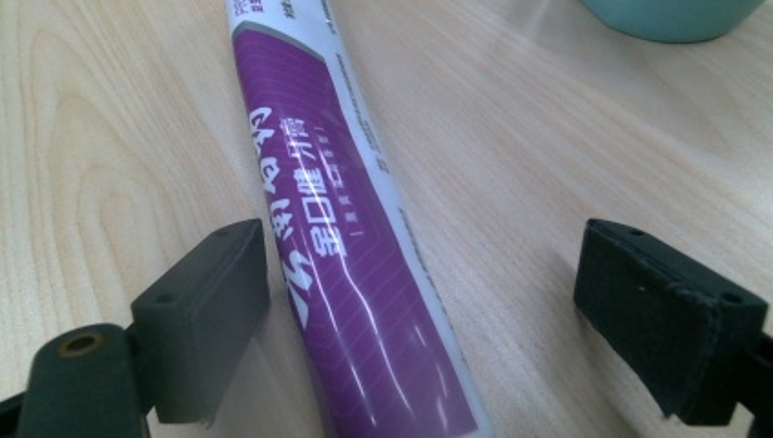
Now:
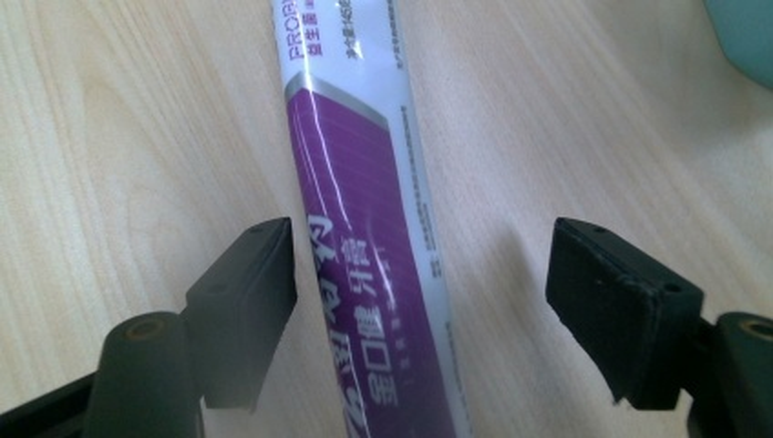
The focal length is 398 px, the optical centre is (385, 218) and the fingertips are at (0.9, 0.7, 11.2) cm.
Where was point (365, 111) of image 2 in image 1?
[302, 47]
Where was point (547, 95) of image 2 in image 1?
[471, 64]
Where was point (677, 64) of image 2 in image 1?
[571, 34]
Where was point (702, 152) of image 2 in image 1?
[614, 85]
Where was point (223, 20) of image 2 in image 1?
[190, 45]
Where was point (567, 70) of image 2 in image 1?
[483, 46]
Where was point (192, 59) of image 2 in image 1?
[160, 71]
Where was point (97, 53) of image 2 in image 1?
[76, 76]
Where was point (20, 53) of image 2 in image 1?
[7, 84]
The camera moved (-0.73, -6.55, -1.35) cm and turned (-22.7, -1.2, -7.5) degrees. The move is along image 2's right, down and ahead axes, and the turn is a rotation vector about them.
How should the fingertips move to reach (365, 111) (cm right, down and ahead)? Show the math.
Match in image 1: (302, 47)
Lens distortion: small
Corrected for the turn = (302, 47) rotated by (22.7, 1.2, 7.5) degrees = (328, -205)
Shift in y = -205 - 111 = -316 px
Pixels from centre = -205 - 218 = -423 px
Depth = (focal length × move down - pixels from centre × move ahead) / shift = (398 × (-6.55) - (-423) × (-1.35)) / (-316) = (-2606.9 - 571.05) / (-316) = -3177.95 / (-316) = 10.1 cm
Right of the camera = (x - centre x) × depth / focal length = (365 - 385) × 10.1 / 398 = -0.5 cm
Down from the camera = (y - centre y) × depth / focal length = (111 - 218) × 10.1 / 398 = -2.7 cm
Offset = (right, down, depth) - fingertips = (-0.5, -2.7, 10.1) - (0.9, 0.7, 11.2) = (-1.4, -3.4, -1.1) cm
If I closed now, would that point be between the fingertips? no
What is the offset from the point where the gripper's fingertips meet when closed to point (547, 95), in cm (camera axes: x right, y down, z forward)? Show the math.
Match in image 1: (471, 64)
Lens distortion: small
Corrected for the turn = (471, 64) rotated by (22.7, 1.2, 7.5) degrees = (543, -146)
Shift in y = -146 - 95 = -241 px
Pixels from centre = -146 - 218 = -364 px
Depth = (focal length × move down - pixels from centre × move ahead) / shift = (398 × (-6.55) - (-364) × (-1.35)) / (-241) = (-2606.9 - 491.4) / (-241) = -3098.3 / (-241) = 12.9 cm
Right of the camera = (x - centre x) × depth / focal length = (547 - 385) × 12.9 / 398 = 5.3 cm
Down from the camera = (y - centre y) × depth / focal length = (95 - 218) × 12.9 / 398 = -4.0 cm
Offset = (right, down, depth) - fingertips = (5.3, -4.0, 12.9) - (0.9, 0.7, 11.2) = (4.4, -4.7, 1.7) cm
If I closed now, would that point be between the fingertips? no
